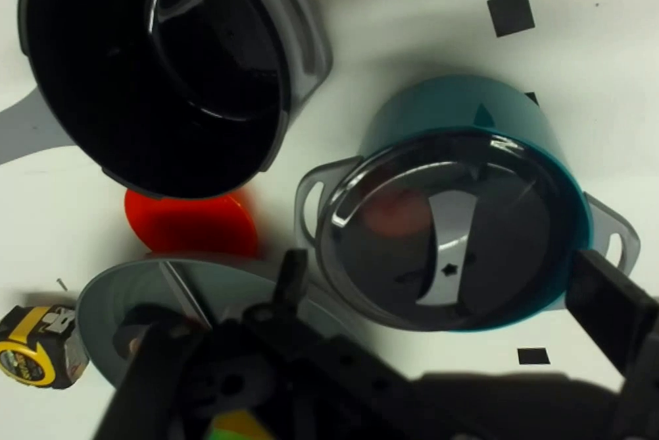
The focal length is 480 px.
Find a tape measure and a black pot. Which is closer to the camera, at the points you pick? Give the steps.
Tape measure: at (38, 348), depth: about 39.2 cm
Black pot: at (91, 98), depth: about 22.6 cm
Comparison: 22.6 < 39.2
Closer: black pot
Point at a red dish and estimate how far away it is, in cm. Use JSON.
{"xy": [195, 222], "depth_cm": 33.0}
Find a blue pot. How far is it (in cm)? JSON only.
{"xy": [465, 107], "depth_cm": 20.6}
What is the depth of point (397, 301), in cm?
23.4
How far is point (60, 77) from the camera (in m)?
0.213
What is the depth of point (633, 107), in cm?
24.9
